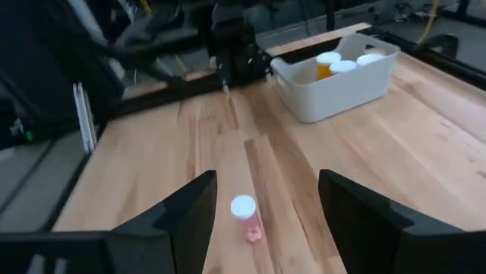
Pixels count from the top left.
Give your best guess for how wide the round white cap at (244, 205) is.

Measured across, the round white cap at (244, 205) comes to 2.6 cm.

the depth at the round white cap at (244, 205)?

The round white cap at (244, 205) appears at a camera distance of 25.7 cm.

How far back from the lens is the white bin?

Along the camera's viewing axis, the white bin is 39.6 cm out.

